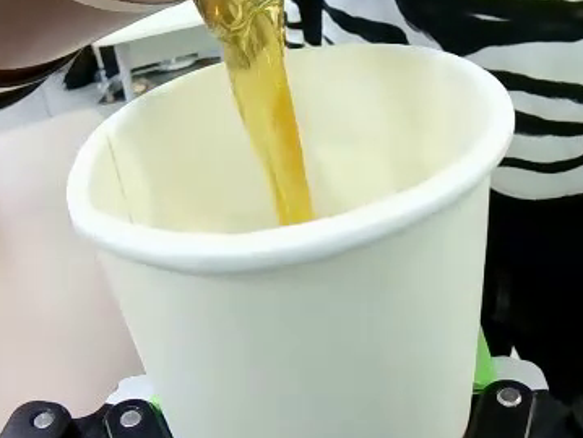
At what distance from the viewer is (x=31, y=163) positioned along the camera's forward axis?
621 millimetres

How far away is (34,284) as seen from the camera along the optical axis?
0.392 metres

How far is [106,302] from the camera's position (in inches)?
14.38

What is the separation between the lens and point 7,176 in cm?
59.3

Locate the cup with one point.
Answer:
(302, 309)

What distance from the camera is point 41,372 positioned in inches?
12.16

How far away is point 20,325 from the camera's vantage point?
1.149ft

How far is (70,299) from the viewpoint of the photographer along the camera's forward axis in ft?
1.224

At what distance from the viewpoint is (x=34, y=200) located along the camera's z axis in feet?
1.729

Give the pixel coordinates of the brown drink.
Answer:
[265,96]
